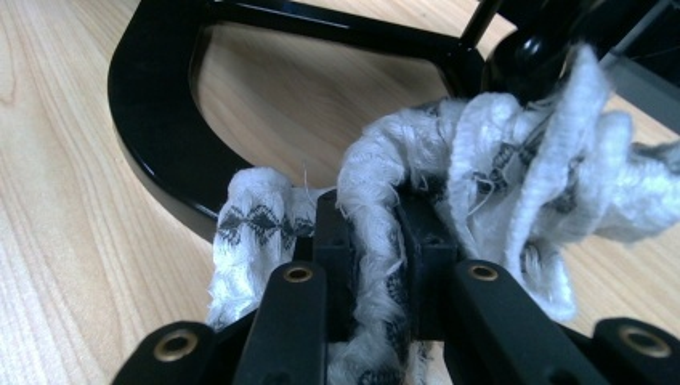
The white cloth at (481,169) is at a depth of 93mm.
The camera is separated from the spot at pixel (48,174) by 149mm.
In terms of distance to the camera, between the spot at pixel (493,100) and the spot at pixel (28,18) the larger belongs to the spot at pixel (28,18).
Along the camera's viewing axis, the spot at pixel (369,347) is 73mm out.
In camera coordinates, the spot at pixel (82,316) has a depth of 120mm.
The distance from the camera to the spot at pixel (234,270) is 85mm.
